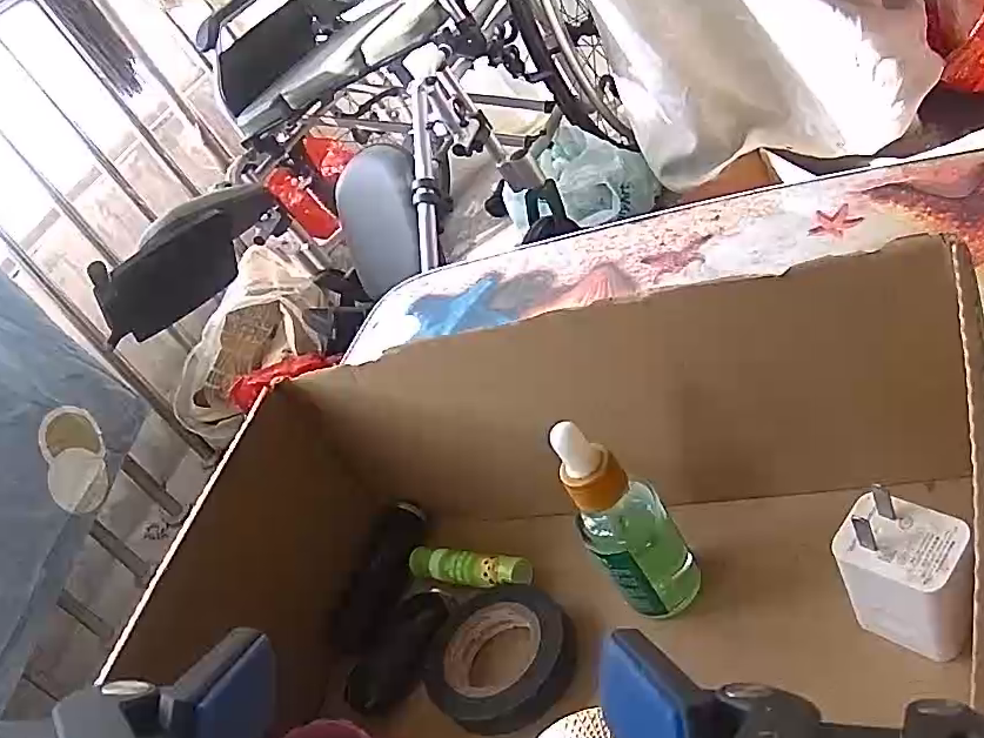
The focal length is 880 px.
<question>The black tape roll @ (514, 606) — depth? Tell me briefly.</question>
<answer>38.3 cm, roughly.</answer>
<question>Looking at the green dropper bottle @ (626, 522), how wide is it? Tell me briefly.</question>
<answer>3.2 cm or so.</answer>
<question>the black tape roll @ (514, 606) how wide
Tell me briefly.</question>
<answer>Just about 6.7 cm.</answer>
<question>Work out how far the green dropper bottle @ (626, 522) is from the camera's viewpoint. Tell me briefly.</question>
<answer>Close to 31.8 cm.</answer>
